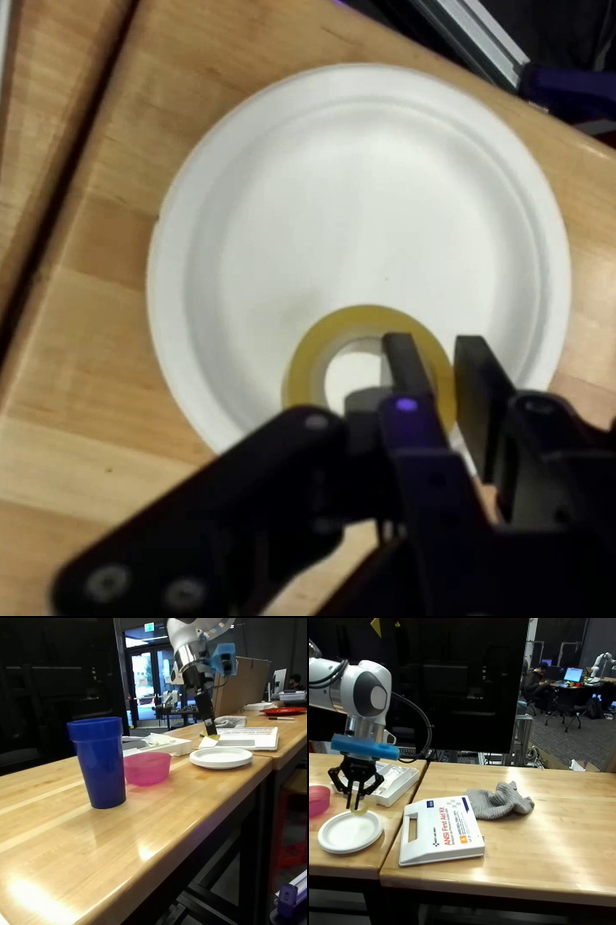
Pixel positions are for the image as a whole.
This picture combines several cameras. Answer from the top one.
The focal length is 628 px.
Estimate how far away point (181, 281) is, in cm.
19.9
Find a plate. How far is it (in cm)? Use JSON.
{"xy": [375, 197], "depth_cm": 22.7}
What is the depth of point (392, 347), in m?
0.16
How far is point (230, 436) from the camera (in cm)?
20.6
